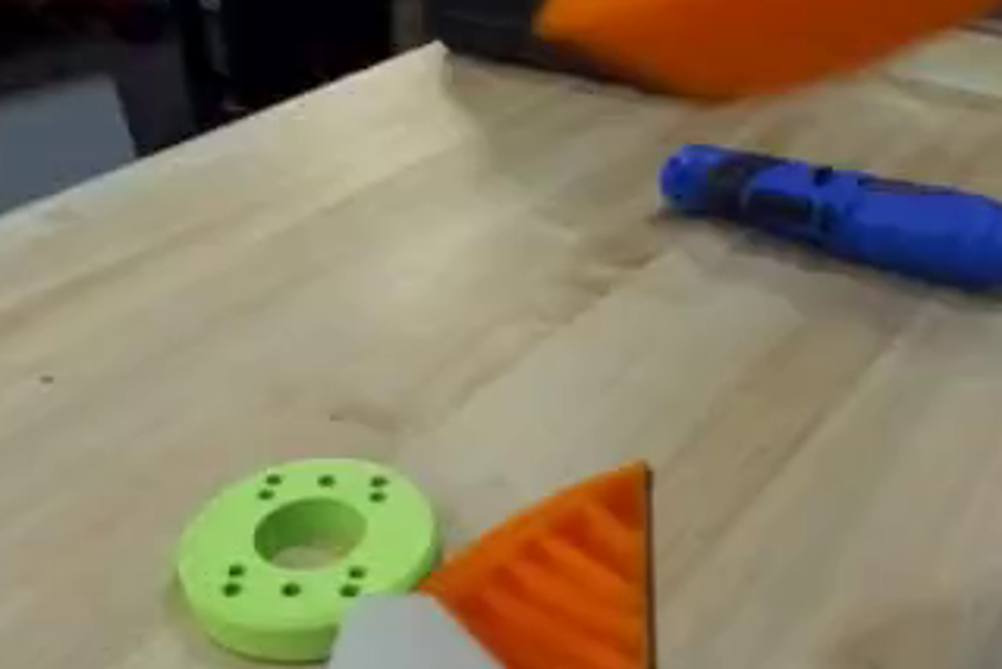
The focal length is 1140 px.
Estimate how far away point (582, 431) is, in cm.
48.7
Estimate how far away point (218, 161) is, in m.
0.69
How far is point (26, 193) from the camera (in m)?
1.50
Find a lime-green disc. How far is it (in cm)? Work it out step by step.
Pixel: (312, 535)
Endpoints: (205, 630), (396, 473)
Apparent size = √((396 - 205)² + (630 - 473)²) = 247 px
True size ≈ 8.9 cm
Depth = focal length · true size / apparent size = 1140 · 8.9 / 247 = 41.1 cm
